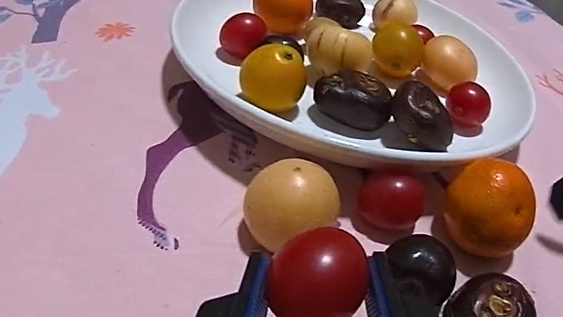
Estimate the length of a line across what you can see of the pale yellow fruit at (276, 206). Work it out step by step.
Actual size ≈ 4.0 cm
Edges: (245, 221), (333, 179)
Size in pixels = √((333 − 245)² + (221 − 179)²) = 98 px
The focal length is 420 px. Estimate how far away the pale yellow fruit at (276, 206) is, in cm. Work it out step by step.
Depth = focal length × actual size ÷ size in pixels = 420 × 4.0 ÷ 98 = 17.1 cm
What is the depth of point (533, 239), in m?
0.206
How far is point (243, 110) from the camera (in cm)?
18.9
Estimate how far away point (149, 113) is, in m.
0.230
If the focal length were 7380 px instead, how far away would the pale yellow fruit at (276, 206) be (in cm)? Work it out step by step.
Depth = focal length × actual size ÷ size in pixels = 7380 × 4.0 ÷ 98 = 301.2 cm
